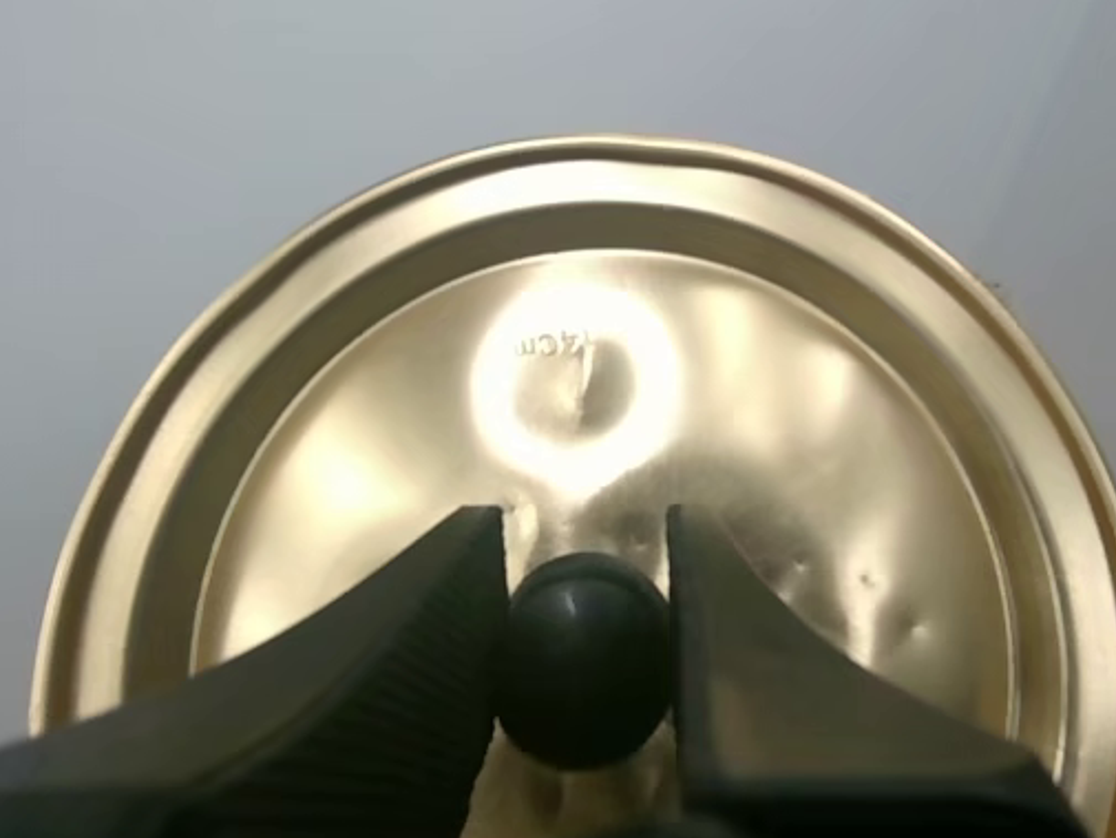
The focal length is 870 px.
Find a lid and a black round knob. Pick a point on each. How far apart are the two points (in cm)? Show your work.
Lid: pixel (597, 332), depth ≈ 14.5 cm
Black round knob: pixel (582, 671), depth ≈ 11.0 cm
Gap in the image plane ≈ 4.3 cm
Depth gap = 14.5 − 11.0 = 3.5 cm
Total distance = √(gap in the image plane² + depth gap²) = √(4.3² + 3.5²) = 5.5 cm
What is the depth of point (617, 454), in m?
0.142
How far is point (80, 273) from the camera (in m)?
0.357
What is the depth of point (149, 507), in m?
0.134
